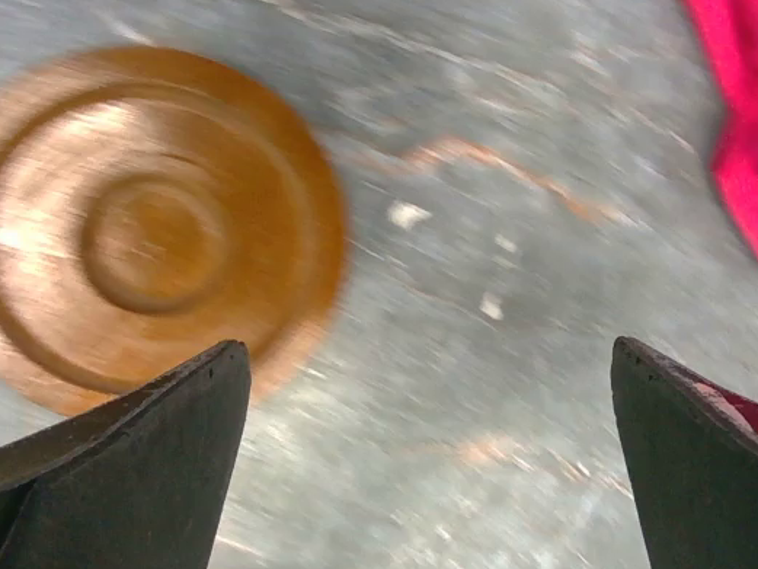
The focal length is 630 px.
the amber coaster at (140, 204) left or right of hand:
left
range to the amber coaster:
17.9 cm
